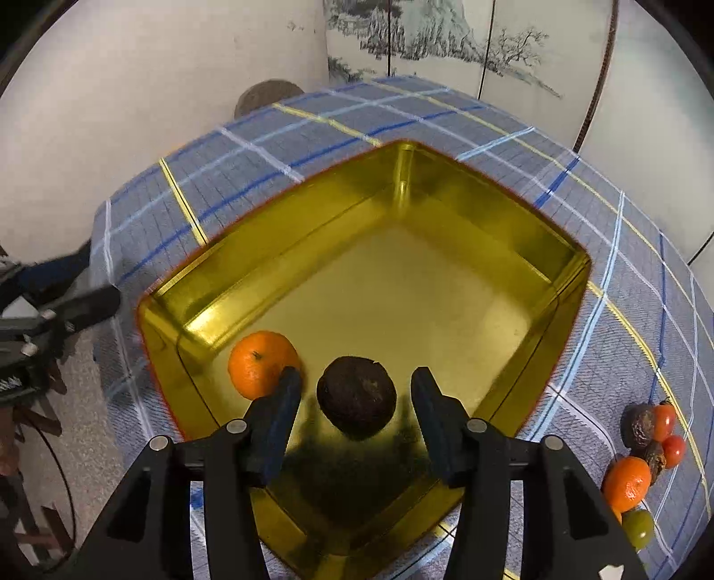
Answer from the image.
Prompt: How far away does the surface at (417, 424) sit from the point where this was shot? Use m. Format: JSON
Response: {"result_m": 0.134}

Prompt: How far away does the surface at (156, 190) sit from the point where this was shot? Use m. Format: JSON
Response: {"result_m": 0.265}

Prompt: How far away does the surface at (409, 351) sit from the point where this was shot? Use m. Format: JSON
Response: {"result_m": 0.155}

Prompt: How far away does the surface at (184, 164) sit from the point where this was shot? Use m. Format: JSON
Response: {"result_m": 0.292}

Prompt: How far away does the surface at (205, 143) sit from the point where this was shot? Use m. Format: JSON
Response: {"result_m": 0.321}

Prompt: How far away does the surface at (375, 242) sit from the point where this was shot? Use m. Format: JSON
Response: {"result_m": 0.197}

